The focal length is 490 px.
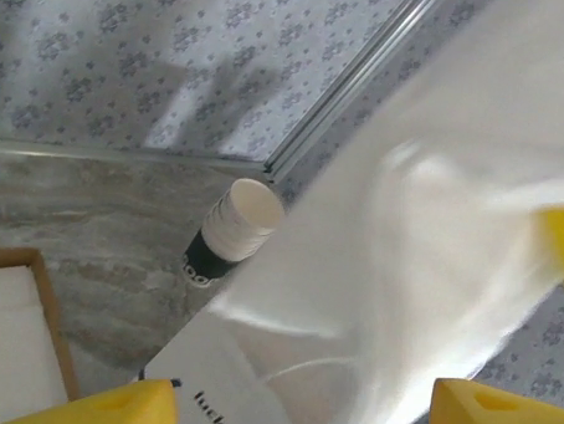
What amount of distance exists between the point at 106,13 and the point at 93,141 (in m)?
0.244

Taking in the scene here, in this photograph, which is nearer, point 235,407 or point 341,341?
point 341,341

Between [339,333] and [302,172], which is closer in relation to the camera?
[339,333]

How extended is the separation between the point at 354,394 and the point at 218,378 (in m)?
0.222

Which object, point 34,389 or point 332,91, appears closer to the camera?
point 34,389

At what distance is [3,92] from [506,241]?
0.700 m

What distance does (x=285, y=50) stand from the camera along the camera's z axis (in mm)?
856

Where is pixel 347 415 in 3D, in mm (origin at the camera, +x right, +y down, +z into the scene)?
(24, 75, 177)

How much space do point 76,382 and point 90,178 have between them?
1.127 feet

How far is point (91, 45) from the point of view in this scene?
67.5 cm

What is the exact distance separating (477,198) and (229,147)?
2.878 ft

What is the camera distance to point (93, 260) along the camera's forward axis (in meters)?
0.681

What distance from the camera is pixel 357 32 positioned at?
905 millimetres

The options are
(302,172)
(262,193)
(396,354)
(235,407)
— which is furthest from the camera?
(302,172)

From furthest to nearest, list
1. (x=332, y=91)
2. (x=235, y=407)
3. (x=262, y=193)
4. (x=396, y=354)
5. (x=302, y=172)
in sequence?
(x=302, y=172)
(x=332, y=91)
(x=262, y=193)
(x=235, y=407)
(x=396, y=354)

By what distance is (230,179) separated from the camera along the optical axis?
983mm

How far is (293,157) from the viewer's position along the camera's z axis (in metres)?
1.105

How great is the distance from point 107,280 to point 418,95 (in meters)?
0.592

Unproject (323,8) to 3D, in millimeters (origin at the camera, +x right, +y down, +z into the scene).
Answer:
(70, -338, 813)

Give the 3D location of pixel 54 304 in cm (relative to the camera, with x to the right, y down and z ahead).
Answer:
(-26.0, 10.5, 55.9)

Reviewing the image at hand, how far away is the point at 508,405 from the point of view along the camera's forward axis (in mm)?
74

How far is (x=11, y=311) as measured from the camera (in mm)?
545

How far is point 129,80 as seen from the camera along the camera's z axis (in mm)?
755
